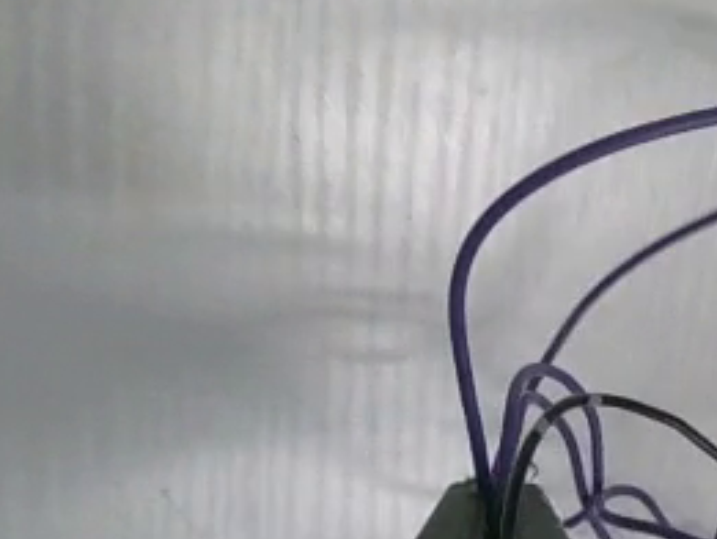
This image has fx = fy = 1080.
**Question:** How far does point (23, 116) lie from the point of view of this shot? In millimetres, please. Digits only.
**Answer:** 169

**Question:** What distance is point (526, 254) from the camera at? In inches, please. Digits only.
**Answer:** 7.6

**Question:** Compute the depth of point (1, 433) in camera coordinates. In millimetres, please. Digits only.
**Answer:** 178

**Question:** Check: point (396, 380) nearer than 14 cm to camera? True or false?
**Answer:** false

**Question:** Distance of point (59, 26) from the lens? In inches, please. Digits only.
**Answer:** 6.6

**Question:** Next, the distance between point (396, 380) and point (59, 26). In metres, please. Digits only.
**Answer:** 0.078

